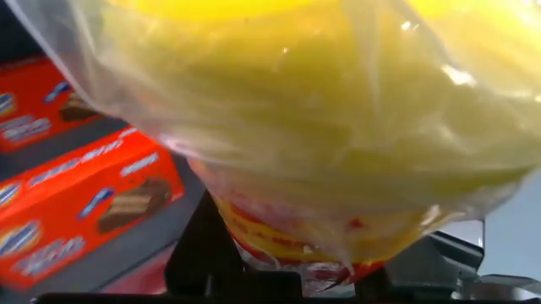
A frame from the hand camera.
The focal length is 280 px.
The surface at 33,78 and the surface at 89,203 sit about 0.201 m from each other.
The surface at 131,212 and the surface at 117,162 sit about 0.075 m from each other.
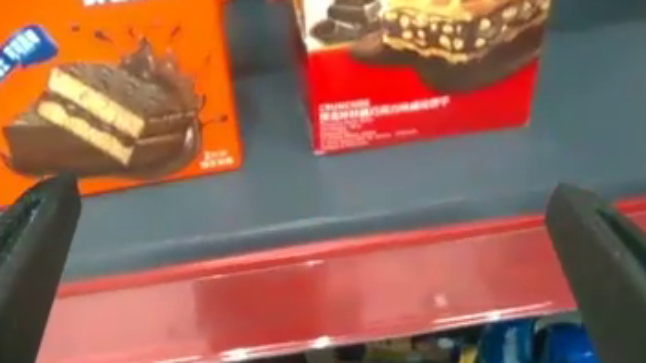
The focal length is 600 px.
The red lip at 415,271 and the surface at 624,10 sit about 0.244 m from each other.
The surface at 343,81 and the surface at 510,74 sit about 0.071 m from each other.
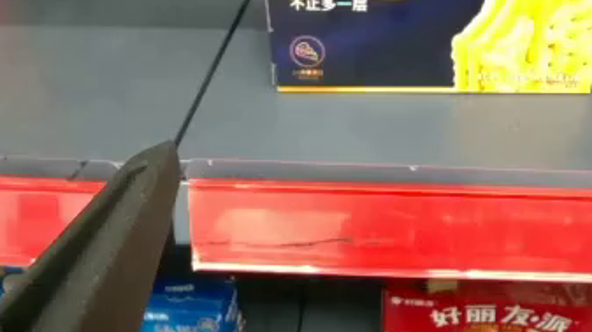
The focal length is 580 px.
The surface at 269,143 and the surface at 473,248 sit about 0.104 m from each other.
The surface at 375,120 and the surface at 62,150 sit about 0.146 m from each other.
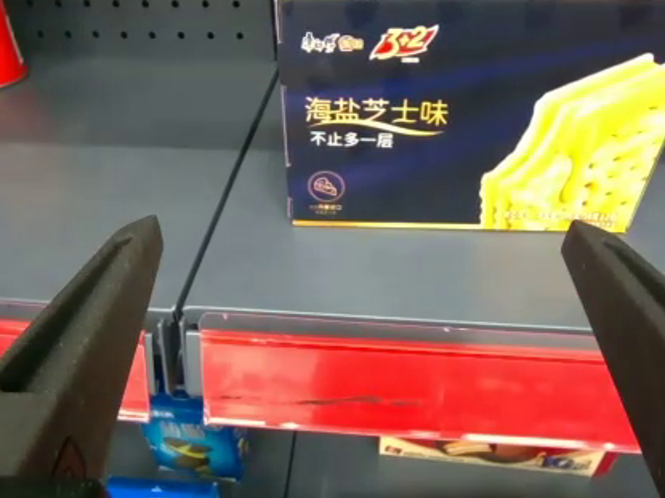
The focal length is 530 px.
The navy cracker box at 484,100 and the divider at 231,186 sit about 0.145 m from each other.
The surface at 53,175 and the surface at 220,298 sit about 0.153 m from each other.
